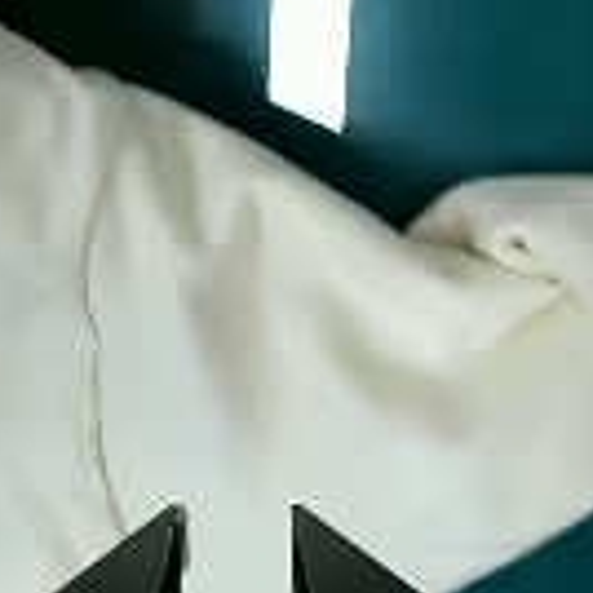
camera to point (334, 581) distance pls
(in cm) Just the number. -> 13.2
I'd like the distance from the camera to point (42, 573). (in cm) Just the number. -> 31.2
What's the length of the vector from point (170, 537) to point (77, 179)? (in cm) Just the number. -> 14.0
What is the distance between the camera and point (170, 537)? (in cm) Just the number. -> 14.9
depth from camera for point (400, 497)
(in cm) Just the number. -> 26.7
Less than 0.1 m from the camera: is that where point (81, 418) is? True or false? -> false
